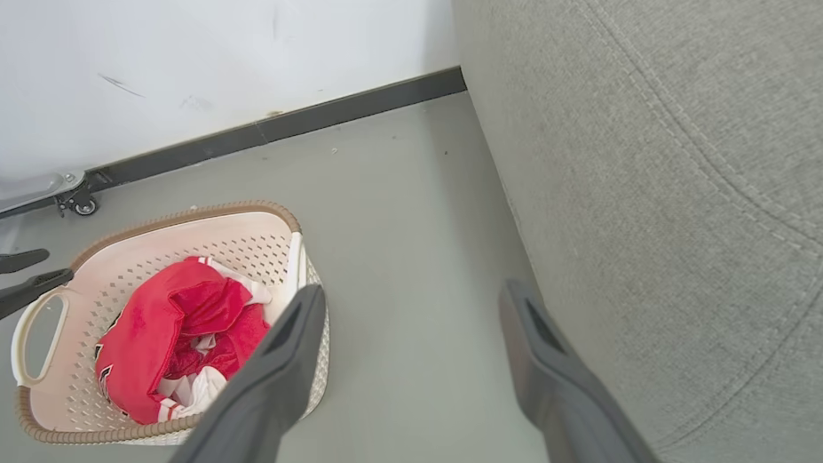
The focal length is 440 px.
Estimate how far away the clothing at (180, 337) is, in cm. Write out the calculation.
Real size ≈ 19.0 cm
Endpoints: (122, 409), (234, 272)
Apparent size = sqrt((234 - 122)^2 + (409 - 272)^2) = 177 px
Depth = focal length * real size / apparent size = 440 * 19.0 / 177 = 47.2 cm
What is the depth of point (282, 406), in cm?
8.2
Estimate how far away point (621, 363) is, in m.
0.246
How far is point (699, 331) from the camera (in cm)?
19.2
